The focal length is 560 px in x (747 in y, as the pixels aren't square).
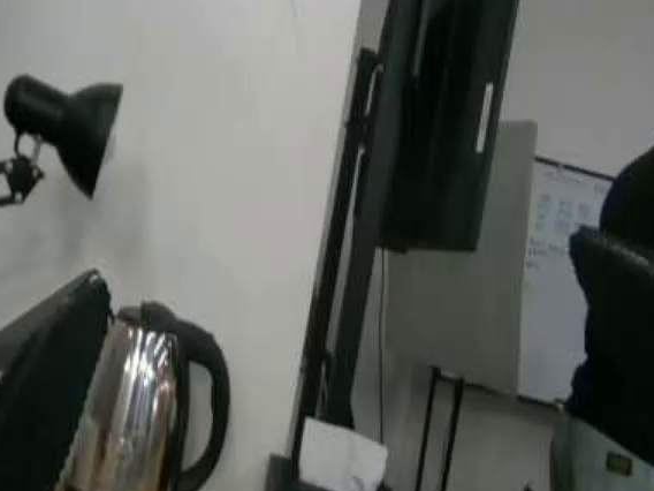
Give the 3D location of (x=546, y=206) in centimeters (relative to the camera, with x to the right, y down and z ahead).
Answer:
(101.6, -13.7, 269.4)

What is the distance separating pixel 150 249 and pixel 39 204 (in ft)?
0.579

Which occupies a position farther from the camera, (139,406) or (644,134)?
(644,134)

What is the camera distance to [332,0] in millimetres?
876

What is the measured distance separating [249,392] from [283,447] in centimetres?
8.3

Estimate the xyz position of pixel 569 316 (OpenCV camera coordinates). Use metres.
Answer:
(1.116, 0.244, 2.699)

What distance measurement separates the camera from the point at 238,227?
859mm

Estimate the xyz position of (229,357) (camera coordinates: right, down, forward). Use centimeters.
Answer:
(-15.2, 12.9, 86.0)

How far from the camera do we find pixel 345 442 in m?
0.844

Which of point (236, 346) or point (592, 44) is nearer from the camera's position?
point (236, 346)

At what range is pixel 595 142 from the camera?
10.183 ft

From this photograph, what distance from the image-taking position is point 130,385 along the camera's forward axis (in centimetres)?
71.3

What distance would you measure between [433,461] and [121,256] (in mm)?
2399

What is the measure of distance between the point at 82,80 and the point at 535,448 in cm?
267.3

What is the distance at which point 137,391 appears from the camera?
0.717 m

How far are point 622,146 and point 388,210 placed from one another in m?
2.601

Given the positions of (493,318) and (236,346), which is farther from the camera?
(493,318)

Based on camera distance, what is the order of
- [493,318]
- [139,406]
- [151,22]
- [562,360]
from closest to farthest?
1. [139,406]
2. [151,22]
3. [493,318]
4. [562,360]

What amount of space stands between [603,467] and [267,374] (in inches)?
32.48

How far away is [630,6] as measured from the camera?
3137 mm

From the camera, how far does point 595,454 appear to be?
4.217ft

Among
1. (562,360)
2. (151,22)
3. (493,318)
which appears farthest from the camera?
(562,360)

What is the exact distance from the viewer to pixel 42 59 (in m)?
0.826
